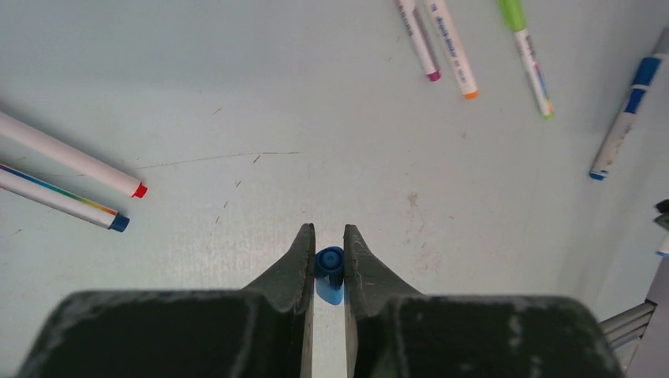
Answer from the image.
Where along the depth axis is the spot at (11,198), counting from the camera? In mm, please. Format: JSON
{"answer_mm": 166}

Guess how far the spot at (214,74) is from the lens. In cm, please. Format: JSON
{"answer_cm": 19.0}

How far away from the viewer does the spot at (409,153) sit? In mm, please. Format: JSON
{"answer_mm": 270}

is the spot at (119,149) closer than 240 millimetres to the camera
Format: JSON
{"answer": true}

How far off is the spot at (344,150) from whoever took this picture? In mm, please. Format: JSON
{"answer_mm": 243}

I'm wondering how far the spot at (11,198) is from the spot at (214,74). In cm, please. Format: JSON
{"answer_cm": 11.7}

